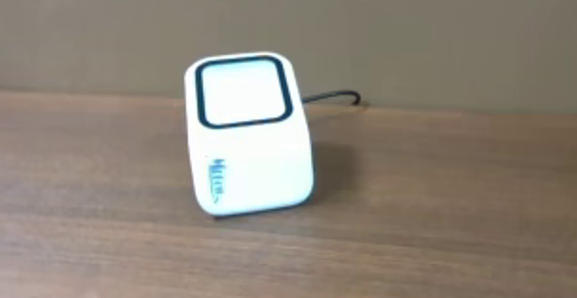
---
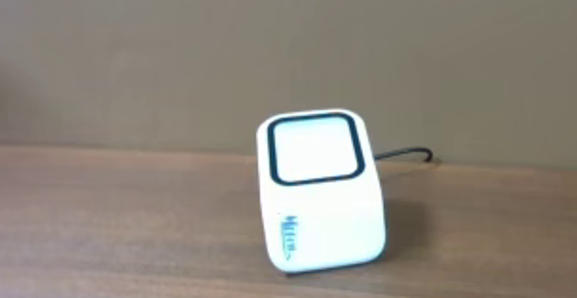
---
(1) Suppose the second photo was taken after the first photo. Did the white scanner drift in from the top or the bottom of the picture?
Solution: The top
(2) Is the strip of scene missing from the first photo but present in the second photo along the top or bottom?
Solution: Top
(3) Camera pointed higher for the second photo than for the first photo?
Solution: Yes
